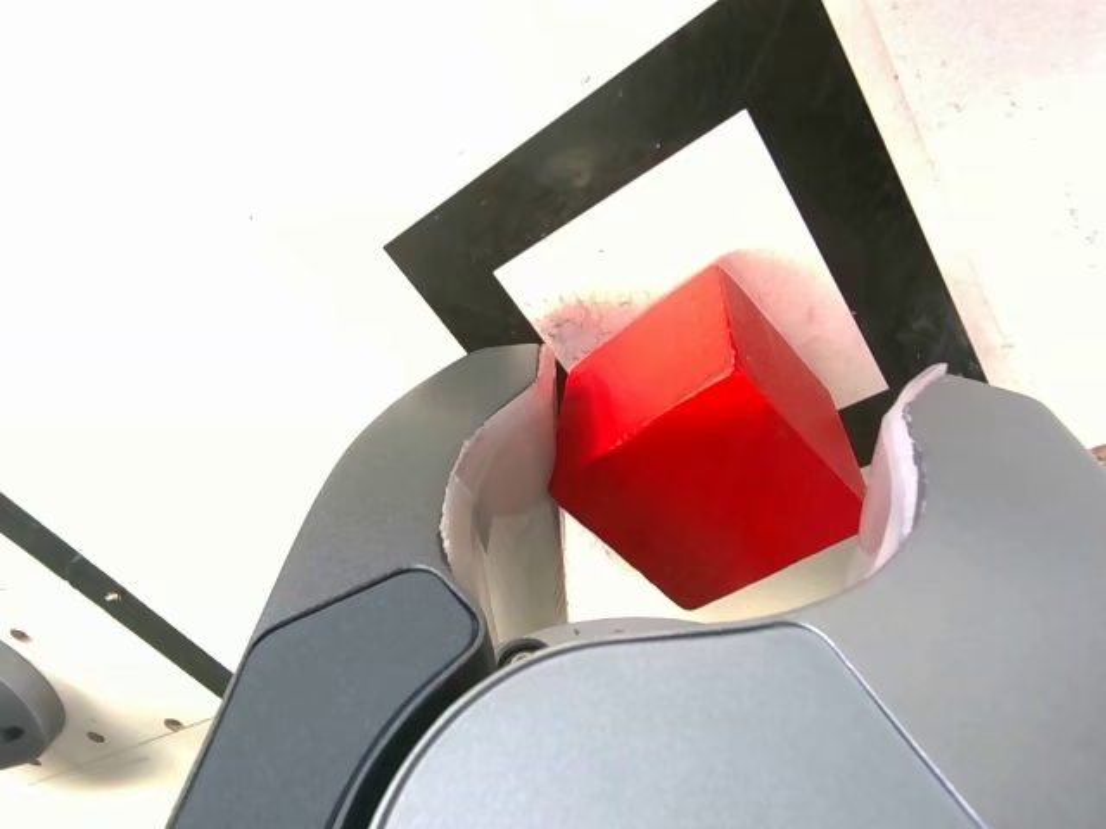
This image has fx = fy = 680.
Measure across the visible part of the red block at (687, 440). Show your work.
Actual span ≈ 5.5 cm
Opposite edges: (609, 341), (786, 565)
Span in the image = √((786 − 609)² + (565 − 341)²) = 285 px
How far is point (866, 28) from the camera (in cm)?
11.5
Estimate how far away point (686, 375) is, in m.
0.110
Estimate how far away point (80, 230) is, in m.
0.163
